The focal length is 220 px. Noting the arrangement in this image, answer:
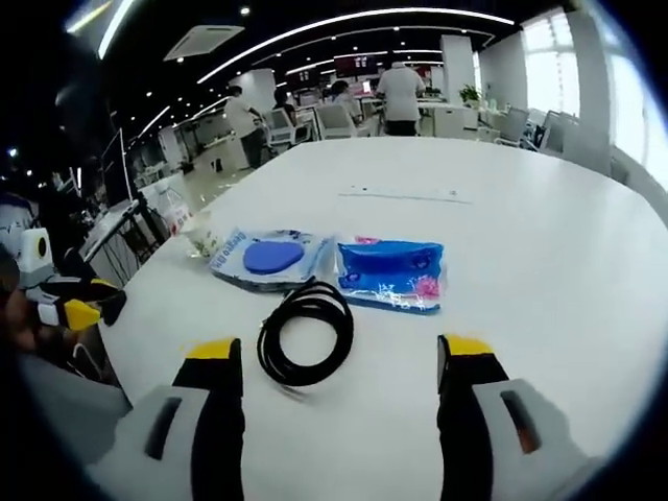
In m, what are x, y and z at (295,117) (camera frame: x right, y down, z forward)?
(-0.565, -1.759, 2.586)

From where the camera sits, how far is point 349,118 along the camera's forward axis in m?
2.057

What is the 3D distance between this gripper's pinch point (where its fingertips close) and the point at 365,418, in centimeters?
9.9

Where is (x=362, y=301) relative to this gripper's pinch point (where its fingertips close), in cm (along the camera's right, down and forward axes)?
(1.8, 0.8, 12.8)

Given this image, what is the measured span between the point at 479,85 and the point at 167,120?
7.778 metres

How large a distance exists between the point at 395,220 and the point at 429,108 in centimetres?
283.9

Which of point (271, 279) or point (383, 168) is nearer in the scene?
point (271, 279)

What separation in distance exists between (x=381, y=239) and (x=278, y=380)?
0.248 metres

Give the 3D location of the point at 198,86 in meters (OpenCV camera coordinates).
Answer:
(-3.652, -4.247, 3.760)

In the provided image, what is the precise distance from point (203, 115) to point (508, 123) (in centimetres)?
641.9

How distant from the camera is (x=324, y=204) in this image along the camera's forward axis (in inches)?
18.48

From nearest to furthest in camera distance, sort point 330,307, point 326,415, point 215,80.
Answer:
point 326,415 < point 330,307 < point 215,80

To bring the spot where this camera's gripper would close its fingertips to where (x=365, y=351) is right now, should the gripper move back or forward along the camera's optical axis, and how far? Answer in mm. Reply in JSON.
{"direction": "forward", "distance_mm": 79}

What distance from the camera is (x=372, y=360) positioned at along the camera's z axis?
0.197m

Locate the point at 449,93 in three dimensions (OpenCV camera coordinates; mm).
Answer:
(2549, -3519, 3658)

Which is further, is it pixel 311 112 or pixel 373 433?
pixel 311 112

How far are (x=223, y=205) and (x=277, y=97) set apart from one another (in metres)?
2.735

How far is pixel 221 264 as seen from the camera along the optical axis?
34.7 cm

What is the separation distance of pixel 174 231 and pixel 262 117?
10.084ft

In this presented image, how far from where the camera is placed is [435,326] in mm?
211

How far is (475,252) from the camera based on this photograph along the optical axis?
282 mm

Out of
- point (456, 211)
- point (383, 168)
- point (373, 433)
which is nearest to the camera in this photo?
point (373, 433)

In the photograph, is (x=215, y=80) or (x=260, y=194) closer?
(x=260, y=194)

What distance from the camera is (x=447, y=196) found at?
0.415 metres

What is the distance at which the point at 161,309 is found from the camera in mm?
294

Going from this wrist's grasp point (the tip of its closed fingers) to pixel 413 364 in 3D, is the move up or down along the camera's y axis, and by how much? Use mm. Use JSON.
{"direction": "down", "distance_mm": 59}

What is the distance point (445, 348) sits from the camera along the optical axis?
0.278ft
